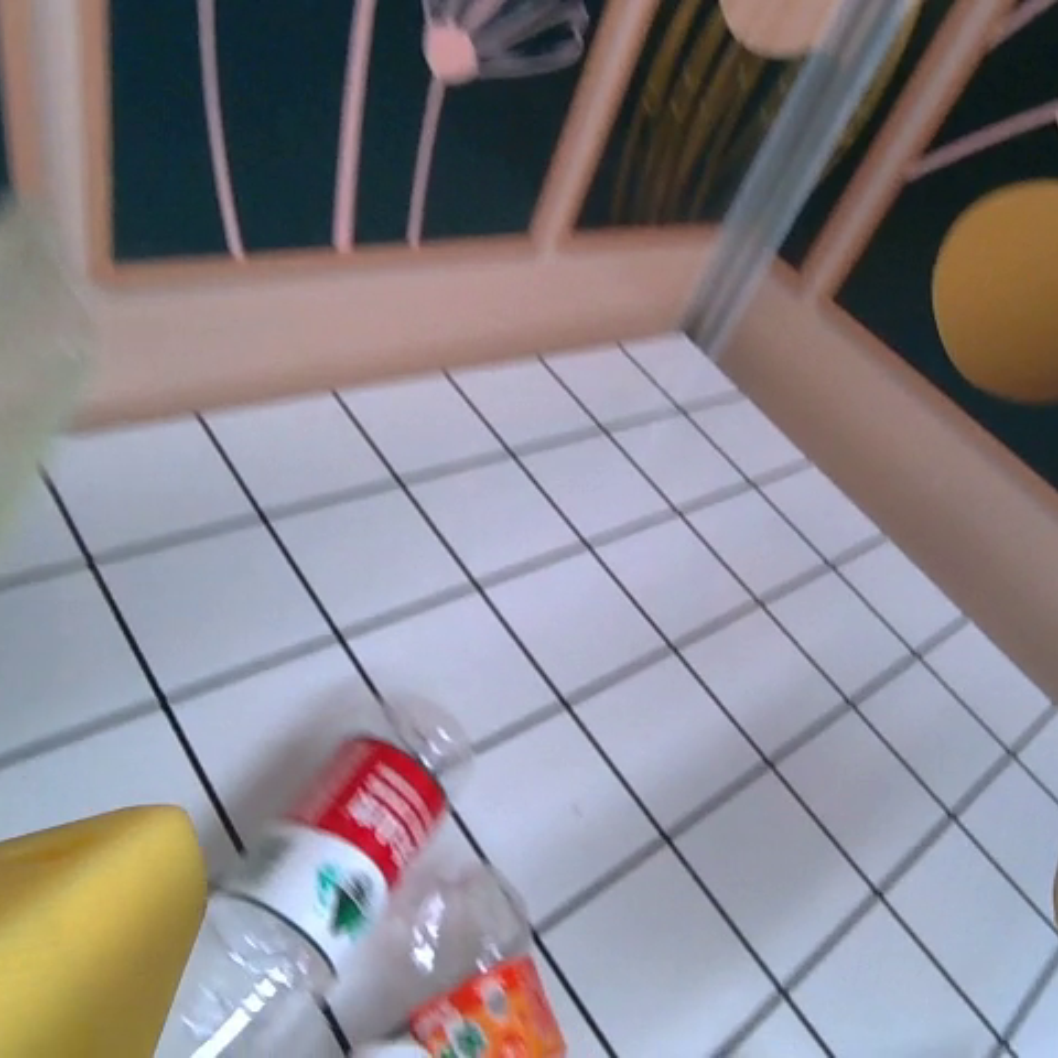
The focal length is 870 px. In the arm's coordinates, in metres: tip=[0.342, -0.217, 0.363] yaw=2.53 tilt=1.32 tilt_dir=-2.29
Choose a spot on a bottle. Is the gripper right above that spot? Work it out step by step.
Bottle: pixel (316, 880)
Going straight down, the gripper lands: below the picture
Gap right in the picture ≈ -0.022 m
Gap up in the picture ≈ 0.122 m
Picture right, in the arm's axes = (cos(yaw), sin(yaw)) = (cos(2.53), sin(2.53)) = (-0.819, 0.574)
Picture up, in the arm's axes = (-sin(yaw), cos(yaw)) = (-0.574, -0.819)
Move = gap right × picture right + gap up × picture up = -0.022 × (-0.819, 0.574) + 0.122 × (-0.574, -0.819) = (-0.052, -0.113) m
Goal = tip + move = (0.342, -0.217) + (-0.052, -0.113) = (0.290, -0.330) m
Length of the move = √((-0.052)² + (-0.113)²) = 0.124 m
Lined up (within 0.02 m)? 0.124 ≥ 0.02, so no
